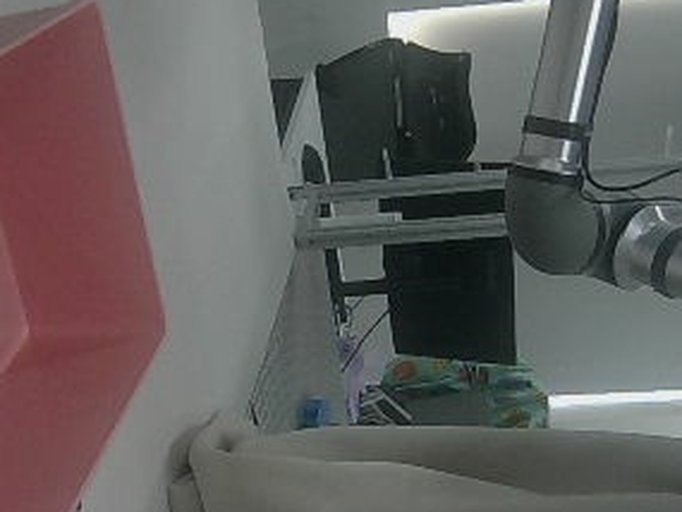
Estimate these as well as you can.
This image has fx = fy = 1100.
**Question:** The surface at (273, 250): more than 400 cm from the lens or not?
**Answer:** nope

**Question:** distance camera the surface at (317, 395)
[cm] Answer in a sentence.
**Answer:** Looking through the camera, the surface at (317, 395) is about 201.9 cm away.

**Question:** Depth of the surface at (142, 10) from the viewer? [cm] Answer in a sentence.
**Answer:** The surface at (142, 10) appears at a camera distance of 114.4 cm.

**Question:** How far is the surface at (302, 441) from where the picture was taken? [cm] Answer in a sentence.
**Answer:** The surface at (302, 441) sits 115.7 cm from the camera.

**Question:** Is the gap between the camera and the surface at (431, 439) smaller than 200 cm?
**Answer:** yep

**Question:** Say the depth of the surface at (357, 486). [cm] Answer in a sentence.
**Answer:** The range from the camera to the surface at (357, 486) is 107.3 cm.

